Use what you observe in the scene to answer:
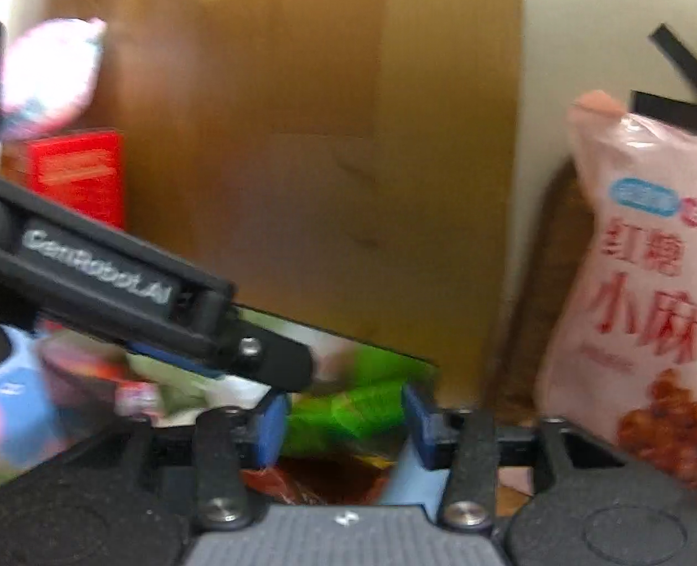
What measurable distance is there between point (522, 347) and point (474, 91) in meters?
0.176

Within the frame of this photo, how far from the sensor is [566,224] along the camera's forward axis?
23.8 centimetres

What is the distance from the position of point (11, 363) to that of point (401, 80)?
1.271 ft

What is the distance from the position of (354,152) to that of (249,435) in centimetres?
22.7

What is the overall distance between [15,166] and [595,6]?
0.500 meters

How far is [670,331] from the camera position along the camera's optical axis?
15.5 cm

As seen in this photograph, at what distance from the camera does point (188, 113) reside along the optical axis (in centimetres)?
32.8

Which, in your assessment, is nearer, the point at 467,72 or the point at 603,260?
the point at 603,260

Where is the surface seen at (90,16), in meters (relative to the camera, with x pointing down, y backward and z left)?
(-0.330, -0.352, 0.314)

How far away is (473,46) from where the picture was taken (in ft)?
0.695

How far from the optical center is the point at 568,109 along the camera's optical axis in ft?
0.702

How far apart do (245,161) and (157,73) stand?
147mm

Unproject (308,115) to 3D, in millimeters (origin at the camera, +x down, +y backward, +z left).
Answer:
(-120, -278, 28)

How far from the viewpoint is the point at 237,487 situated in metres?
0.062

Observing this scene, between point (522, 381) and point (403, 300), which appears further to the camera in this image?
point (403, 300)

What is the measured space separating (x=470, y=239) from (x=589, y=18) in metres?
0.178

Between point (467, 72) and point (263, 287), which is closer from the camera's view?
point (467, 72)

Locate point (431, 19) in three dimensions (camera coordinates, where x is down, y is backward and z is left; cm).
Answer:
(-16.6, -21.8, -5.3)

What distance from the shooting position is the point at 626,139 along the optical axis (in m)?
0.174

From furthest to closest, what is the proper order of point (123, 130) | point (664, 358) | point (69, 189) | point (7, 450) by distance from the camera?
point (123, 130) → point (69, 189) → point (7, 450) → point (664, 358)

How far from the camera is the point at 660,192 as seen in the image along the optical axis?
0.160 meters

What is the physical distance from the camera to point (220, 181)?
0.335m

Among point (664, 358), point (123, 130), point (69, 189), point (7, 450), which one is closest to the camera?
point (664, 358)
